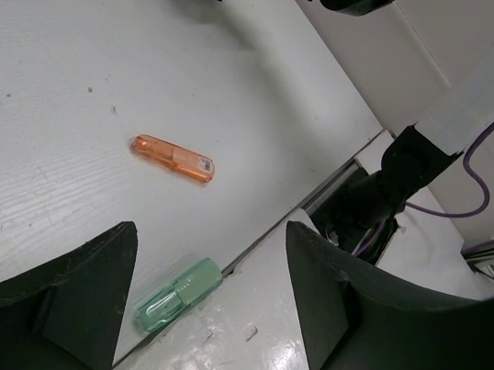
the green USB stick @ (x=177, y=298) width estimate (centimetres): 2.4
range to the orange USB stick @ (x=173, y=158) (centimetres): 33.8
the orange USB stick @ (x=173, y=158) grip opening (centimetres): 2.3
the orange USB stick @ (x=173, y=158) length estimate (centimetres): 8.6
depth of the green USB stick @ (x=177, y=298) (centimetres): 27.9
